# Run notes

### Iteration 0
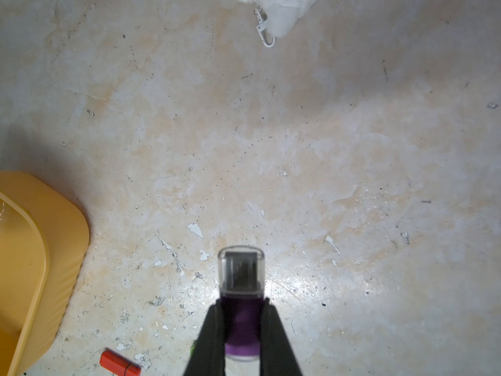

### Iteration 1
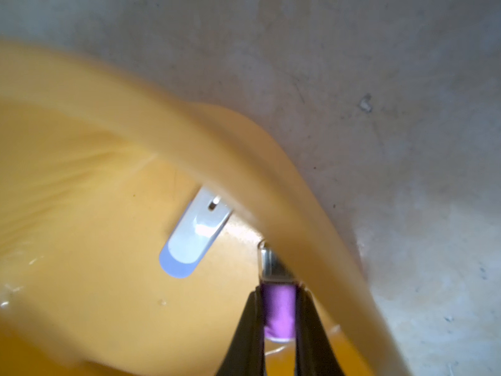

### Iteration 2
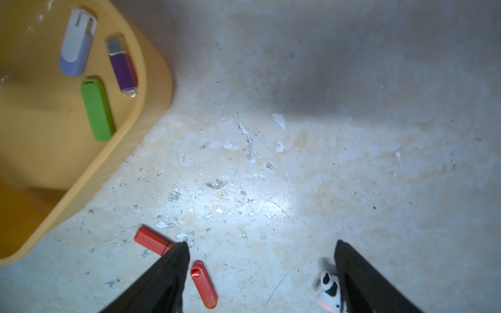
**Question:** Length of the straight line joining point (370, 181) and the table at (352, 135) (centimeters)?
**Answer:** 5.7 cm

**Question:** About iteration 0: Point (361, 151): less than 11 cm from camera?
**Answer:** nope

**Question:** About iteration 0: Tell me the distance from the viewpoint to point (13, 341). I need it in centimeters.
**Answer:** 28.7 cm

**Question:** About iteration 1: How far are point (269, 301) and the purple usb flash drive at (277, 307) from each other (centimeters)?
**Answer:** 0.5 cm

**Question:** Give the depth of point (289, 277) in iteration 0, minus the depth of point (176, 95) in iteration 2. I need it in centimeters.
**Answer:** 5.5 cm

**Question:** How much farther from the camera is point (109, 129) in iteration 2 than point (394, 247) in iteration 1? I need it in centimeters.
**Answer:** 9.2 cm

